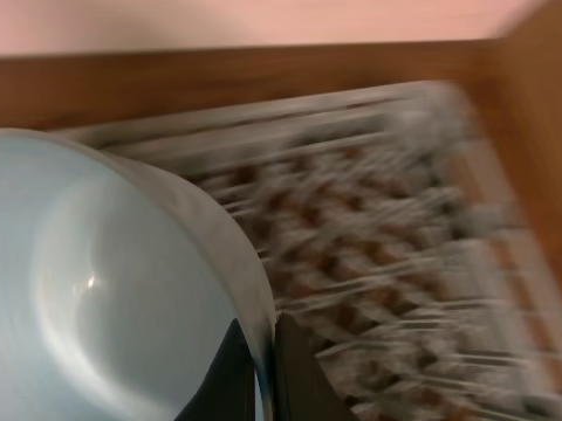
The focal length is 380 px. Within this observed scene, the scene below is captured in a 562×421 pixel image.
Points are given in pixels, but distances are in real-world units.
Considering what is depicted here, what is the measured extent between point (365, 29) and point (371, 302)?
1.073 ft

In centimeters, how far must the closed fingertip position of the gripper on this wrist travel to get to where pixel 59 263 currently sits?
8.4

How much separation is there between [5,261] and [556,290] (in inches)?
22.13

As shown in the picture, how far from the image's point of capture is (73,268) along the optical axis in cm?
13.3

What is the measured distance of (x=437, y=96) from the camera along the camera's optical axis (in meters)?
0.386

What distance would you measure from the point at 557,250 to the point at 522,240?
0.099 meters

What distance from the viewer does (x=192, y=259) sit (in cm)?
12.3

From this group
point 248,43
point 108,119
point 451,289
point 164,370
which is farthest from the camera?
point 248,43

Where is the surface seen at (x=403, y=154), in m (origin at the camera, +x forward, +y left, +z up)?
(0.414, -0.132, 0.060)

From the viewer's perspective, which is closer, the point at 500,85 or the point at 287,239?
the point at 287,239

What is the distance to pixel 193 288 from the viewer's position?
0.124 meters

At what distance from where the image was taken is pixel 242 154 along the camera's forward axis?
1.119 ft

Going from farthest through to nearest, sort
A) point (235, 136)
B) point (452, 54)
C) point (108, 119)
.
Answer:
1. point (452, 54)
2. point (108, 119)
3. point (235, 136)

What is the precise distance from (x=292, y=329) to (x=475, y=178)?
1.341 feet

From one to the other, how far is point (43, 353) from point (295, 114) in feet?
0.817

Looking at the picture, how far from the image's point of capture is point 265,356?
0.076m

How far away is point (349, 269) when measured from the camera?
0.374m

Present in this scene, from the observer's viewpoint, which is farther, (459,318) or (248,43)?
(248,43)

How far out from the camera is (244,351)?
7.8 cm

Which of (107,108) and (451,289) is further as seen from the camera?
(451,289)

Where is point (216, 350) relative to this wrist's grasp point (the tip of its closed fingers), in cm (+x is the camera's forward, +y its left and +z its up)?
(2.8, 1.8, -1.1)

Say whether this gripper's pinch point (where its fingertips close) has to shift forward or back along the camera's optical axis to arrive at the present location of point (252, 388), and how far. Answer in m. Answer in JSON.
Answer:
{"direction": "back", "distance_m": 0.026}

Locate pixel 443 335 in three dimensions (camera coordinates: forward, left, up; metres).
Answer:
(0.381, -0.160, -0.124)

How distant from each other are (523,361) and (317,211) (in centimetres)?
26.0

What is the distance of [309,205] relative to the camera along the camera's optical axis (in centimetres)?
38.2

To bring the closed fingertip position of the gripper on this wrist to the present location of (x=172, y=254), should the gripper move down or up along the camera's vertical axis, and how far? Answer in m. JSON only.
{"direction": "up", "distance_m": 0.020}

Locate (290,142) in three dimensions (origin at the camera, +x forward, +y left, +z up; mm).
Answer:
(353, -9, 64)
